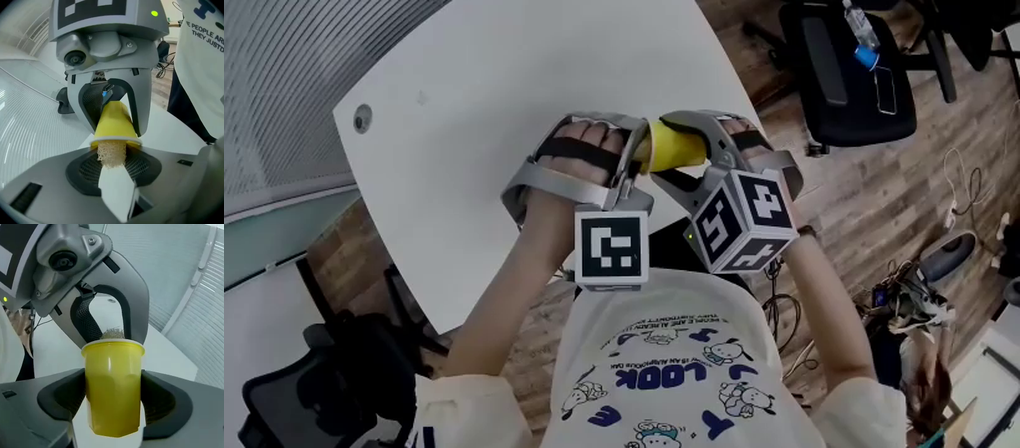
Query: Is the yellow cup located at (112, 380) nearer than 7.1 centimetres to the camera or not?
Result: yep
Query: Find the depth of the surface at (39, 311). Don't use digits.
Result: ten centimetres
Query: Please report the distance between the lens and the surface at (116, 316). Don't use digits.
Result: fifty-one centimetres
